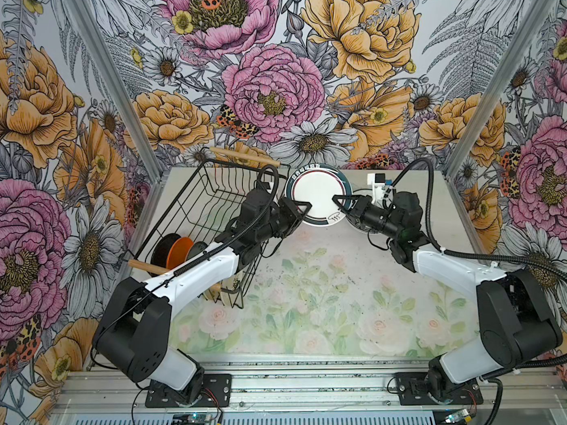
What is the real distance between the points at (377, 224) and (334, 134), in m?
0.503
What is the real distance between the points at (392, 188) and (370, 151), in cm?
45.7
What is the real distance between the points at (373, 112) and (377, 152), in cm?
20.0
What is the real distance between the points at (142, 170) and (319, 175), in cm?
72.9
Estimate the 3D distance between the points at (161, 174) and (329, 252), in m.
0.758
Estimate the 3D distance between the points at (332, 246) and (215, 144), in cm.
58.1
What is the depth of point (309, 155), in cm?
122.2
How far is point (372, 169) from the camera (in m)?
1.284
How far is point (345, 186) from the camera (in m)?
0.832
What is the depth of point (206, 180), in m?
1.111
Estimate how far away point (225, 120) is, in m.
1.093
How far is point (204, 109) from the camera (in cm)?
105.8
